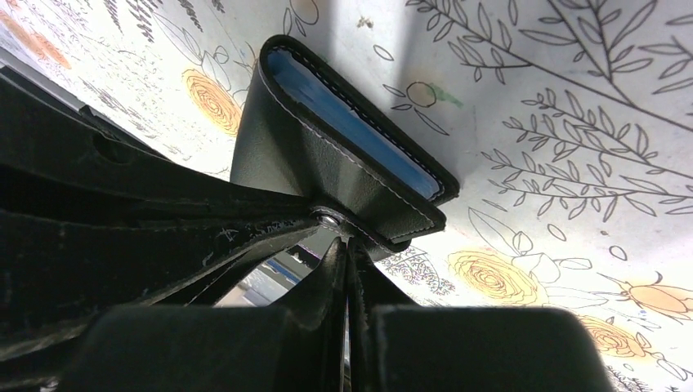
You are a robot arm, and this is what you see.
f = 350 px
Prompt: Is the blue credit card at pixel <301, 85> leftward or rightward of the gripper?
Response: It's left for the blue credit card at pixel <301, 85>.

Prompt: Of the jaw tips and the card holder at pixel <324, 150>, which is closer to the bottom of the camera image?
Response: The jaw tips are nearer the bottom of the camera image than the card holder at pixel <324, 150>.

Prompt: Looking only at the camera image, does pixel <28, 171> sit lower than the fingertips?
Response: No.

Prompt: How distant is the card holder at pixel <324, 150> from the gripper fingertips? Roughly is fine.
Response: That's about 5 cm.

